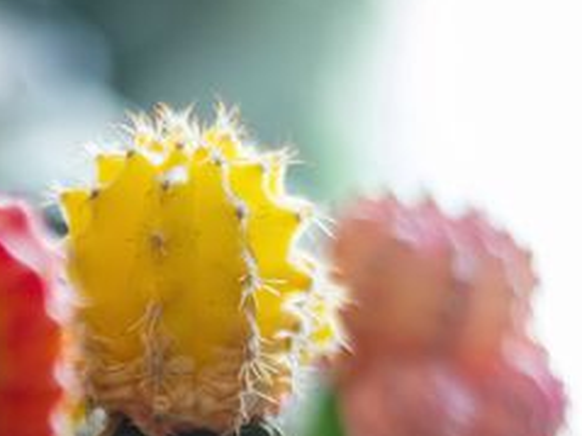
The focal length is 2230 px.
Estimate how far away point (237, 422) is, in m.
0.280
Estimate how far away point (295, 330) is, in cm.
28.0
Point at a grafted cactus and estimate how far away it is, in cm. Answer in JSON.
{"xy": [417, 427], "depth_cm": 33.3}
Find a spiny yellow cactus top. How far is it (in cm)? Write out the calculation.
Position in the image: (193, 278)
Endpoints: (166, 108), (215, 429)
Apparent size = √((215 − 166)² + (429 − 108)²) = 325 px
Physical size ≈ 4.1 cm
Distance from the camera = focal length × physical size ÷ apparent size = 2230 × 4.1 ÷ 325 = 28.1 cm
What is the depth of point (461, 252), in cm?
33.6
